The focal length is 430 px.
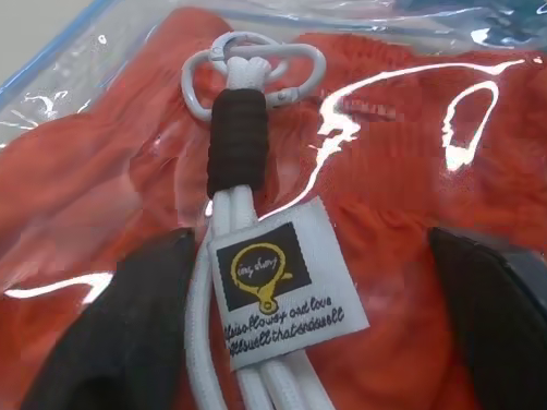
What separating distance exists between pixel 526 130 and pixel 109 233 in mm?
113

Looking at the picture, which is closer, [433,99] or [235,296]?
[235,296]

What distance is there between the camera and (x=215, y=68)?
0.131 m

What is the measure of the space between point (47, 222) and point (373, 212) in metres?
0.081

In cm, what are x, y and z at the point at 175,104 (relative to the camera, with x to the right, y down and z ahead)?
(-2.9, -3.0, 12.6)

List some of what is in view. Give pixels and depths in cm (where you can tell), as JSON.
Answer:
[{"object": "white cord", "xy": [257, 398]}, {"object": "cloth", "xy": [406, 199], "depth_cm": 10.9}]

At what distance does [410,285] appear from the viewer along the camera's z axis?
0.313 ft

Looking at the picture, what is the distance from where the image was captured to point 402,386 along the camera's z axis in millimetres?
84

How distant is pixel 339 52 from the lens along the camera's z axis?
0.135 m

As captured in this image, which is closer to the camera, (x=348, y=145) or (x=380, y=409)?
(x=380, y=409)

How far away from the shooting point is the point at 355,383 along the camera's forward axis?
8.5 cm

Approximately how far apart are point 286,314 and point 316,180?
4.1cm

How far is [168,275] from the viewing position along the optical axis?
81 millimetres

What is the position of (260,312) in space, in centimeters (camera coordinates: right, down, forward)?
(-0.3, 2.1, 8.4)

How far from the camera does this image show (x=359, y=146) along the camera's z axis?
0.382 ft

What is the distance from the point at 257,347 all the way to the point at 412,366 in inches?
1.26

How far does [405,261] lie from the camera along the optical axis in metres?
0.098

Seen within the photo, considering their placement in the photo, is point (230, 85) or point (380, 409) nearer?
point (380, 409)
